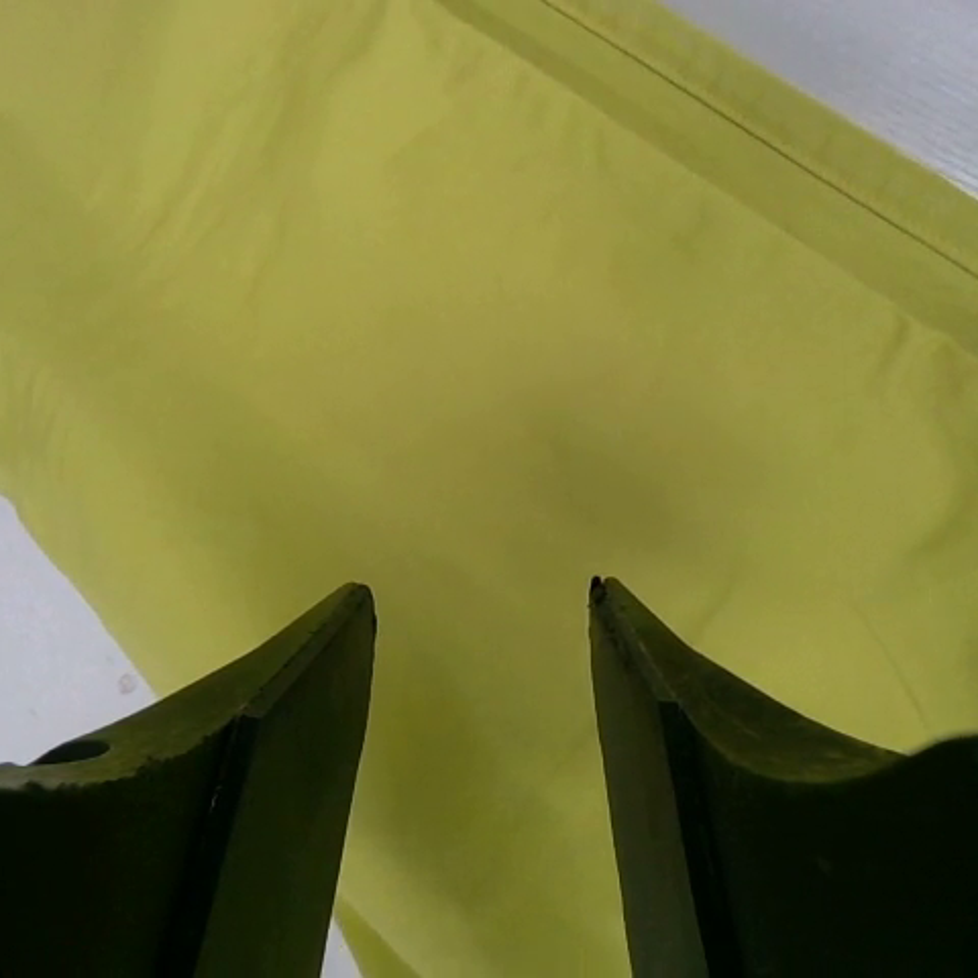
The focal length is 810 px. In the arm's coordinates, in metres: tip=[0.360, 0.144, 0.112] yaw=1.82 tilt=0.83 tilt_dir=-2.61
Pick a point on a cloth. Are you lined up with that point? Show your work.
Cloth: pixel (467, 306)
Where the gripper would land, going straight down: (563, 546)
Offset right in the picture ≈ -0.028 m
Offset up in the picture ≈ 0.064 m
Picture right, in the arm's axes = (cos(yaw), sin(yaw)) = (cos(1.82), sin(1.82)) = (-0.247, 0.969)
Picture up, in the arm's axes = (-sin(yaw), cos(yaw)) = (-0.969, -0.247)
Move = offset right * picture right + offset up * picture up = -0.028 * (-0.247, 0.969) + 0.064 * (-0.969, -0.247) = (-0.055, -0.043) m
Target = tip + move = (0.360, 0.144) + (-0.055, -0.043) = (0.305, 0.101) m
Distance to move = sqrt((-0.055)^2 + (-0.043)^2) = 0.070 m
Lined up (within 0.02 m)? 0.070 >= 0.02, so no
